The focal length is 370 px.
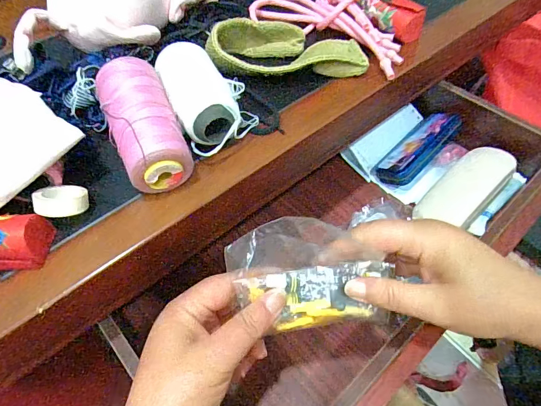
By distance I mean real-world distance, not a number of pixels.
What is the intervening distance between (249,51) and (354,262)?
10.19 inches

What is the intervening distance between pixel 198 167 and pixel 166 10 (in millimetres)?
201

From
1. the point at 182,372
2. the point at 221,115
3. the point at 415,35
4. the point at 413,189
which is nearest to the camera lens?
the point at 182,372

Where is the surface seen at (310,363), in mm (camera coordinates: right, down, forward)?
(42, 167, 384)

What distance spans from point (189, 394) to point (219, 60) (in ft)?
0.939

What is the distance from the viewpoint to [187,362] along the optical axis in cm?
22.3

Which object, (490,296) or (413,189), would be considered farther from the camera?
(413,189)

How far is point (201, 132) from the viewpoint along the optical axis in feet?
0.968

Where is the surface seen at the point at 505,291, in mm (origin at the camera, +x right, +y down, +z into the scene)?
(144, 54, 226)

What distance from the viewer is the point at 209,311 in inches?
10.12

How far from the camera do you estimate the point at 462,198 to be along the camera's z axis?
44.8 centimetres

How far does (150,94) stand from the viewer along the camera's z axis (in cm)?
29.9

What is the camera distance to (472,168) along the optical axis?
1.544 feet

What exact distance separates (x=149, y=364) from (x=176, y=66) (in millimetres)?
242

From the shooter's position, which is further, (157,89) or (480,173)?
(480,173)

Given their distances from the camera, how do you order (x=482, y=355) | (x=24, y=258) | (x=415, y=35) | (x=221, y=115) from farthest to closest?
(x=482, y=355)
(x=415, y=35)
(x=221, y=115)
(x=24, y=258)

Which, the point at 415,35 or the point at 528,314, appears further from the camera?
the point at 415,35

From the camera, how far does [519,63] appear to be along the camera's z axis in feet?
1.825

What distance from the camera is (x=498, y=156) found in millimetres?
473

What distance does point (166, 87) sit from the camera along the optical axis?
318mm

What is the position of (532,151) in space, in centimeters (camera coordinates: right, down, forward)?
(33.1, -6.6, 46.5)

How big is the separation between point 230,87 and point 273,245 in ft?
0.462

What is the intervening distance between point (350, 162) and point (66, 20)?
37.6 centimetres
